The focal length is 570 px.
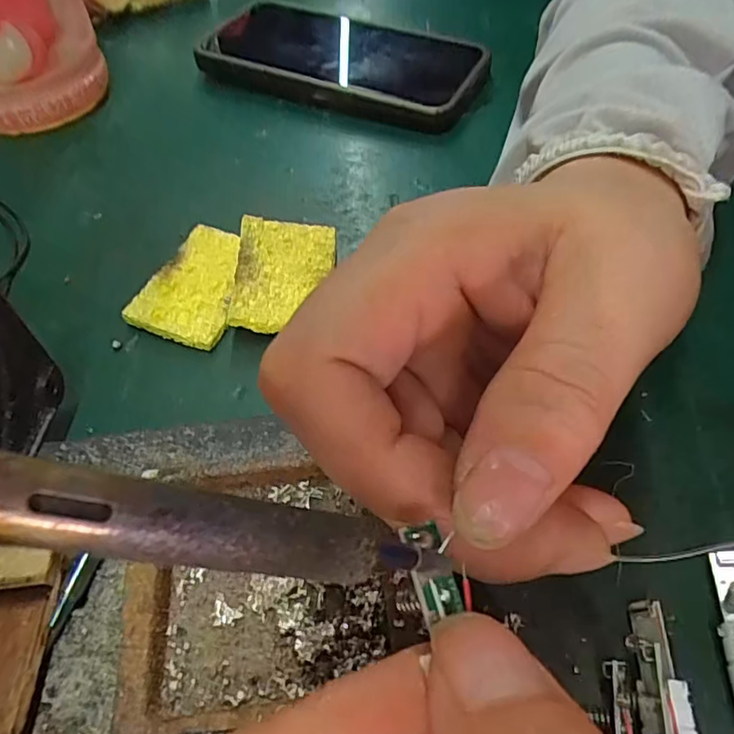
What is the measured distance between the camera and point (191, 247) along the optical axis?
0.24m

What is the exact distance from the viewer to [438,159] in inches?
10.86

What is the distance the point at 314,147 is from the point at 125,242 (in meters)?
0.11

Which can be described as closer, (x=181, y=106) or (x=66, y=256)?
(x=66, y=256)

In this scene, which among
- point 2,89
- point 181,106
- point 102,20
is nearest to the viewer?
point 2,89

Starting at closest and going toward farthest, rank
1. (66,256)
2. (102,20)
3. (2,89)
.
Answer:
1. (66,256)
2. (2,89)
3. (102,20)

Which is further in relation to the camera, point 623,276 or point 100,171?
point 100,171

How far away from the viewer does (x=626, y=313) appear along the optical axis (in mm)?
99

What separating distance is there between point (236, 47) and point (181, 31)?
0.358ft

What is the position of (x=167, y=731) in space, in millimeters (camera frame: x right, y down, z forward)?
(-46, 84, 131)

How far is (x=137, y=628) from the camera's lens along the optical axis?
144 millimetres

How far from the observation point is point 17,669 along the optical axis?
13.3cm

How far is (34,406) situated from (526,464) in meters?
0.15

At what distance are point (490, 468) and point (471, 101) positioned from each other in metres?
0.26

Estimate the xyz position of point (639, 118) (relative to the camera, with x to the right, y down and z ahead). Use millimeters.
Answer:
(75, -68, 157)

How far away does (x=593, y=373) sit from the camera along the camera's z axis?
0.10m

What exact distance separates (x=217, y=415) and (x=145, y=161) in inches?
6.42

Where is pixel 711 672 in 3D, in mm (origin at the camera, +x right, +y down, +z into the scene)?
(87, 77, 144)

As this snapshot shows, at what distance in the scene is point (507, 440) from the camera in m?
0.09

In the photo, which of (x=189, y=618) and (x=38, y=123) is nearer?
(x=189, y=618)

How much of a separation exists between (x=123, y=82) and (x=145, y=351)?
0.20m

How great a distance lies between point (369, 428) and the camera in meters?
0.10

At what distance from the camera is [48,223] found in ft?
0.85
